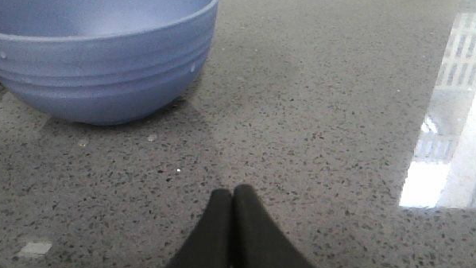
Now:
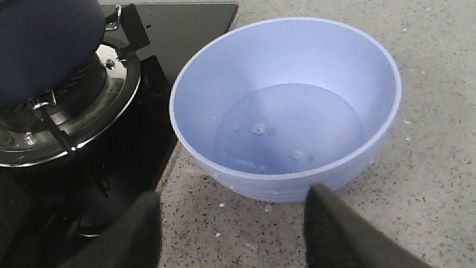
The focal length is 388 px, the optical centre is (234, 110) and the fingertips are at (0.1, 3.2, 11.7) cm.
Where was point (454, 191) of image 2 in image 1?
[277, 117]
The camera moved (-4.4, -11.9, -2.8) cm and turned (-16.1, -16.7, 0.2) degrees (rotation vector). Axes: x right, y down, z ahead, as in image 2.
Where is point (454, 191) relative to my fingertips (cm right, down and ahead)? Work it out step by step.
Match in image 1: (277, 117)
Lens distortion: small
Corrected for the turn = (277, 117) rotated by (16.1, 16.7, -0.2) degrees = (404, 0)
Shift in y = 0 - 191 = -191 px
Pixels from centre = 0 - 110 = -110 px
Depth = (focal length * move down - pixels from centre * move ahead) / shift = (388 * (-11.9) - (-110) * (-2.8)) / (-191) = (-4617.2 - 308) / (-191) = -4925.2 / (-191) = 25.8 cm
Right of the camera: about 14.4 cm
Down from the camera: about 5.3 cm
From the fingertips = (right, down, depth) - fingertips = (14.4, 5.3, 25.8) - (0.1, 3.2, 11.7) = (14.3, 2.1, 14.1) cm
Between the fingers? no
